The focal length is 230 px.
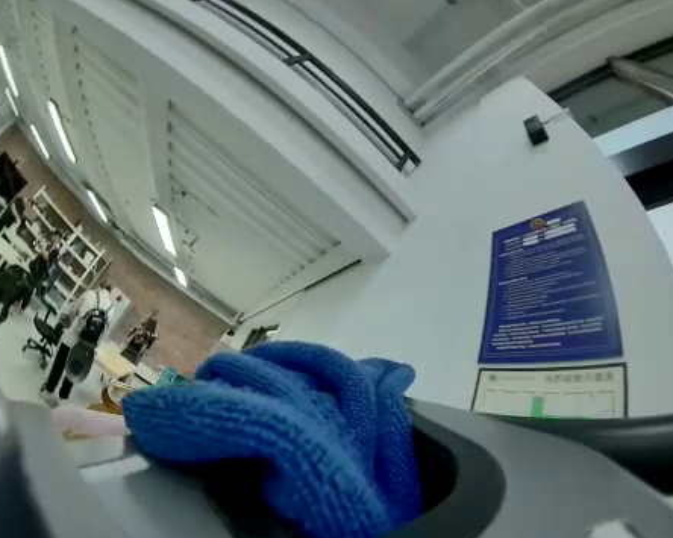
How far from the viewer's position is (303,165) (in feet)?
3.63

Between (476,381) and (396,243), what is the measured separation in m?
0.95

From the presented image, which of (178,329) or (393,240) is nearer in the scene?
(393,240)

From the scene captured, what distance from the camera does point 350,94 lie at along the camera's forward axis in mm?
1813

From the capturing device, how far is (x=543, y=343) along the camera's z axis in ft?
1.10

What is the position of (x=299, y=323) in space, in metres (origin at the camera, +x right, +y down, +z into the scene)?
(-0.298, 0.428, 1.782)

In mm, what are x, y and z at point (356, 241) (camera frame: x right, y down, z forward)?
(116, -158, 1316)

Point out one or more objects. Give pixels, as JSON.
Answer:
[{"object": "cloth", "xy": [290, 431]}]

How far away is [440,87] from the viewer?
2.17 meters

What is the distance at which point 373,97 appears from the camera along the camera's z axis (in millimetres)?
2313

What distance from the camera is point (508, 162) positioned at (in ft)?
2.69

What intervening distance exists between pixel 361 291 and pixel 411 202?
2.045 feet

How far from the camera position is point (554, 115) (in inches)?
28.21

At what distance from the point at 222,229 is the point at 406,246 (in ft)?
7.50

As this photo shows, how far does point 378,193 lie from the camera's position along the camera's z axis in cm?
132.2

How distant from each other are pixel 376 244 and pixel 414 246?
0.24m

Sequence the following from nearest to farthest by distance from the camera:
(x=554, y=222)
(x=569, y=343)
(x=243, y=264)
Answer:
(x=569, y=343), (x=554, y=222), (x=243, y=264)

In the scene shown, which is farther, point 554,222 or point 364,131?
point 364,131
